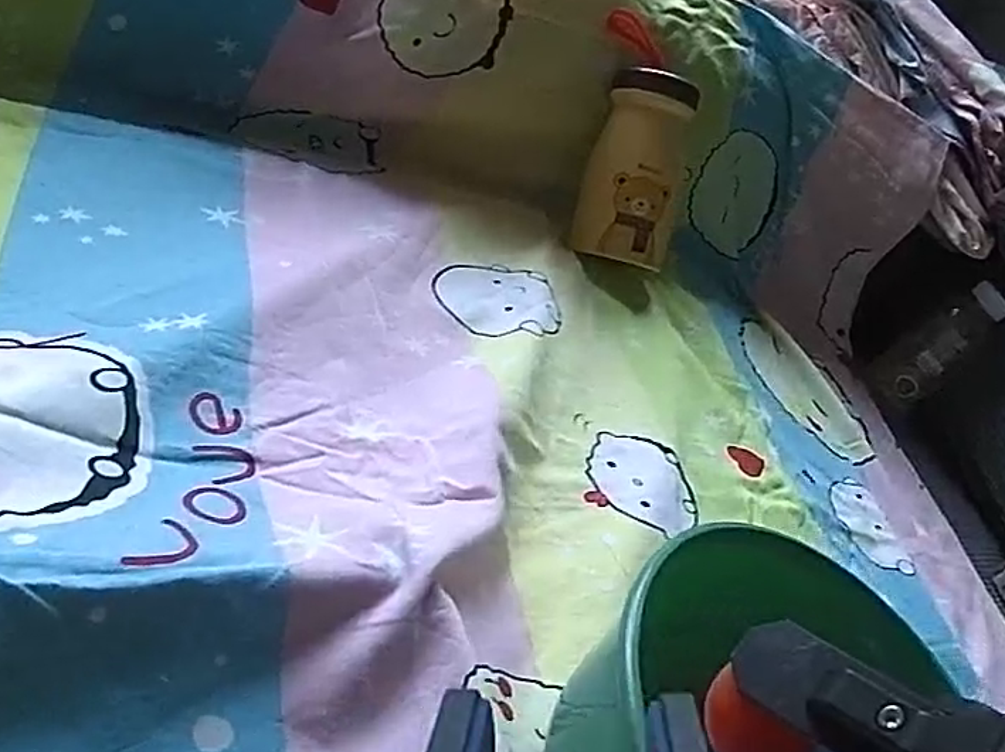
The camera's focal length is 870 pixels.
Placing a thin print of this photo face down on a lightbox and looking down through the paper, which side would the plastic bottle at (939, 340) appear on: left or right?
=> left
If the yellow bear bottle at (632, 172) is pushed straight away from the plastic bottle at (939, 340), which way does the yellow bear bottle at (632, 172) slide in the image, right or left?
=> left
